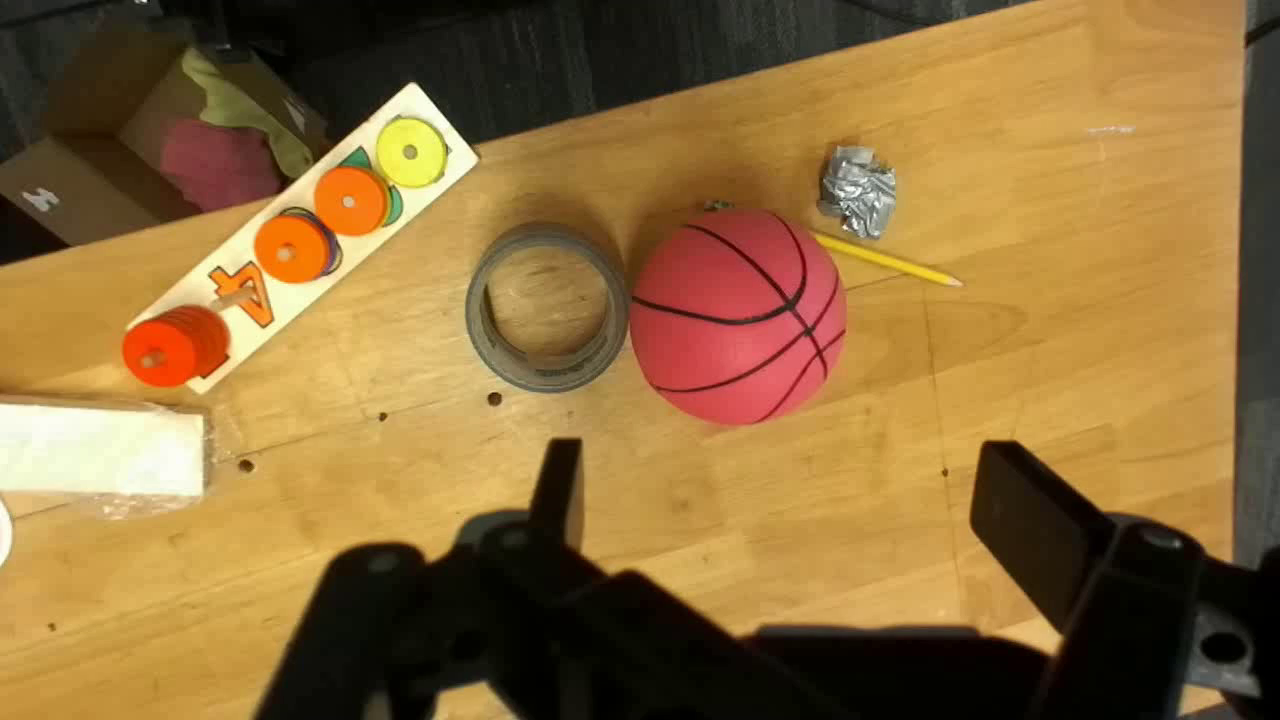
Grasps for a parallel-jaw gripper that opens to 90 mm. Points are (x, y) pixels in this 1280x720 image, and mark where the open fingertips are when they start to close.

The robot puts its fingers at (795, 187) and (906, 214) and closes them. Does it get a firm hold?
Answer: No

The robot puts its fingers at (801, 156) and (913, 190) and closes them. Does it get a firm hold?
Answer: Yes

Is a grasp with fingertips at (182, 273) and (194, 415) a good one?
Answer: No

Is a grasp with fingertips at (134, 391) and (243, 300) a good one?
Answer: Yes

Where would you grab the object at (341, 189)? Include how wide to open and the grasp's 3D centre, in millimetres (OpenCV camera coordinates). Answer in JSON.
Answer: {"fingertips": [[268, 168], [361, 294]], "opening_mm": 82, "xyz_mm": [-184, -74, 412]}

